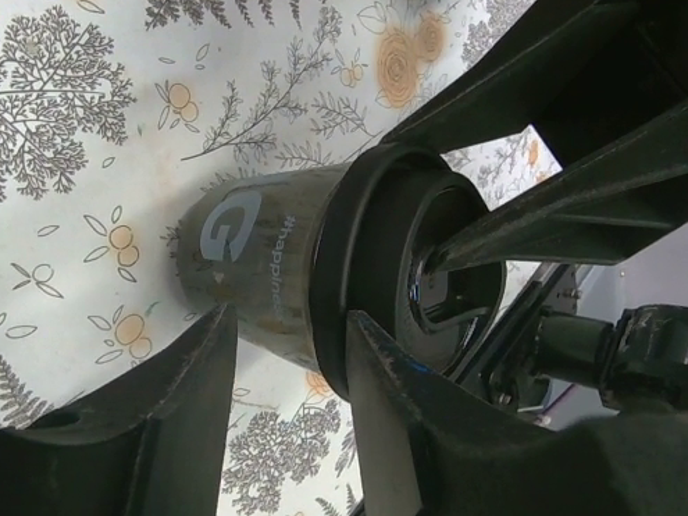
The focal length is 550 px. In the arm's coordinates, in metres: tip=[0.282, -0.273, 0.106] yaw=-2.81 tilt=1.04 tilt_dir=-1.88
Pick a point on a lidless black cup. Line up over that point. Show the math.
Lidless black cup: pixel (302, 248)
Where the gripper would land: (125, 280)
Offset right in the picture ≈ 0.013 m
Offset up in the picture ≈ 0.019 m
Picture right, in the arm's axes = (cos(yaw), sin(yaw)) = (cos(-2.81), sin(-2.81)) = (-0.946, -0.326)
Picture up, in the arm's axes = (-sin(yaw), cos(yaw)) = (0.326, -0.946)
Move = offset right × picture right + offset up × picture up = 0.013 × (-0.946, -0.326) + 0.019 × (0.326, -0.946) = (-0.006, -0.022) m
New position = tip + move = (0.282, -0.273) + (-0.006, -0.022) = (0.276, -0.295) m
Length of the move = √((-0.006)² + (-0.022)²) = 0.023 m
Lined up before moving (within 0.02 m)? 0.023 ≥ 0.02, so no
